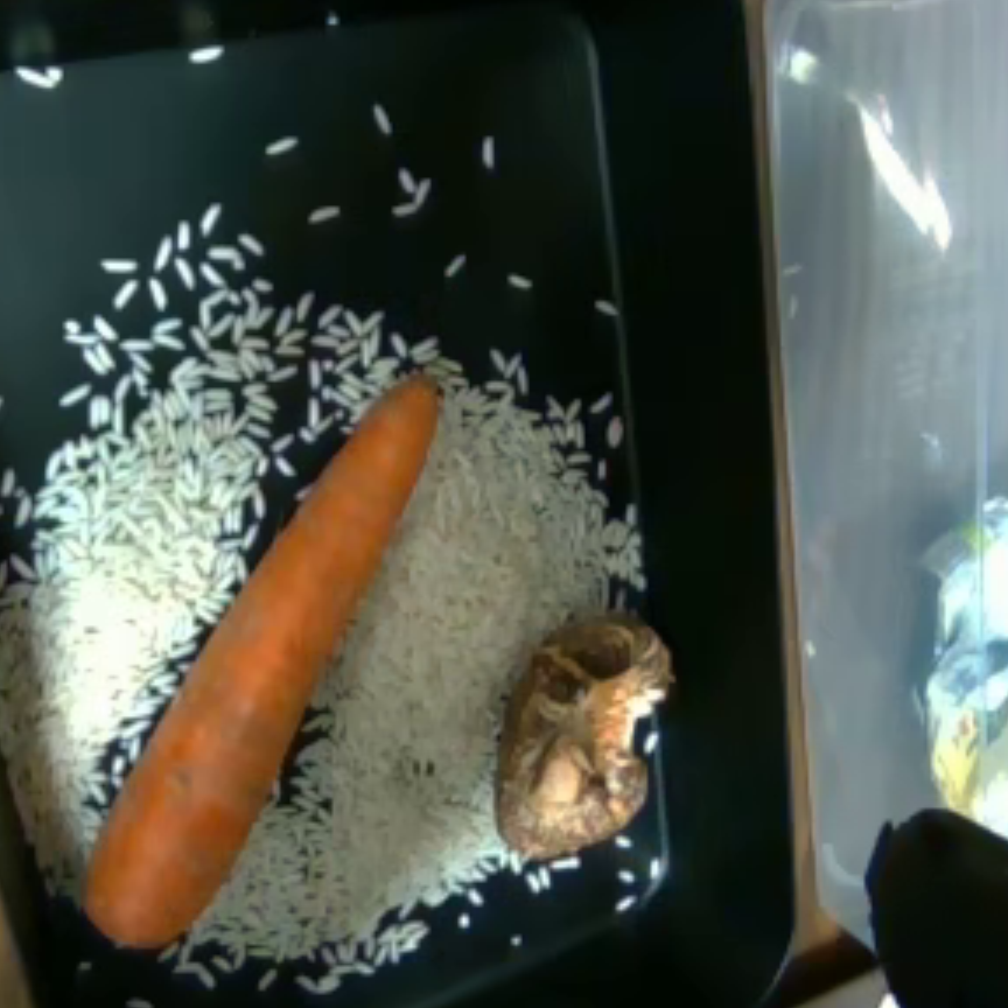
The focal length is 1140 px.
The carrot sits 23.4 cm from the camera.
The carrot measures 2.3 cm across.
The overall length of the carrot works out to 13.2 cm.
